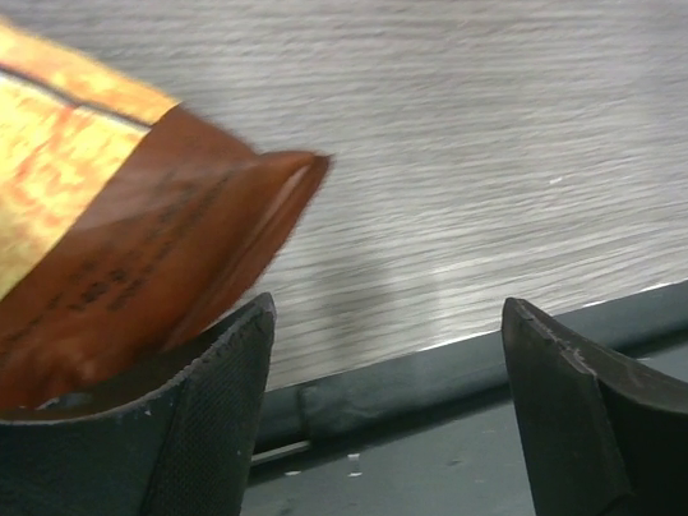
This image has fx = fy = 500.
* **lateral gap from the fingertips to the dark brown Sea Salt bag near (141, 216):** 0.049 m left
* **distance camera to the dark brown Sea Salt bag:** 0.099 m
